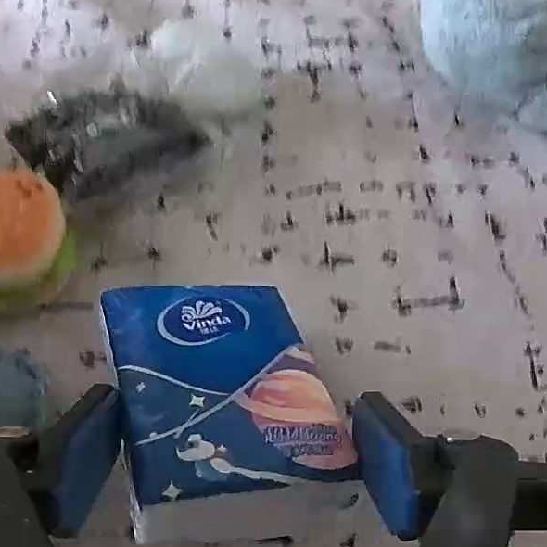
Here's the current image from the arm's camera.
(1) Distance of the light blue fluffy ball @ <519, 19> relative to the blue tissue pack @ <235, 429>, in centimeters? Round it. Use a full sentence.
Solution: The Euclidean distance from the blue tissue pack @ <235, 429> to the light blue fluffy ball @ <519, 19> measures 21 cm.
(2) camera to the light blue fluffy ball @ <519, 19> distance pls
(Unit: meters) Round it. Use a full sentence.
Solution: The distance between the lens and the light blue fluffy ball @ <519, 19> is 0.26 m.
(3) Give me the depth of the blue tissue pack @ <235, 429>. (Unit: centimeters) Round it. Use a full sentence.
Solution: The range from the camera to the blue tissue pack @ <235, 429> is 13 cm.
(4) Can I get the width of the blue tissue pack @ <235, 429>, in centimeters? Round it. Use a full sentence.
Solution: Measured across, the blue tissue pack @ <235, 429> comes to 4 cm.
